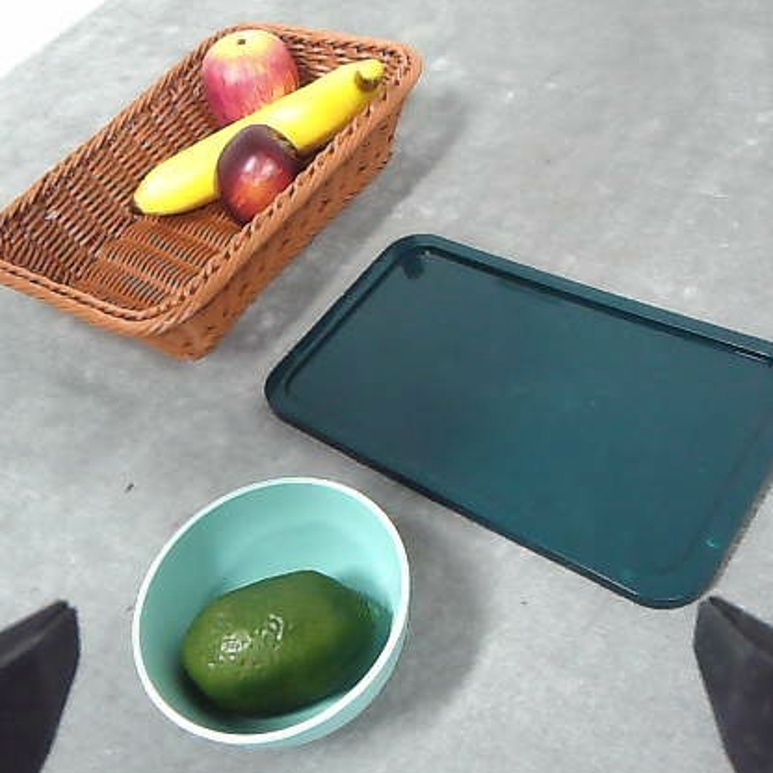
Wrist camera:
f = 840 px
If the wrist turned the camera away from the red apple, would it be turning right or left? -> right
Within the frame, could more equal-width items be lined up side by side to the left of the wicker basket seen at (114,261) than to its right? -> no
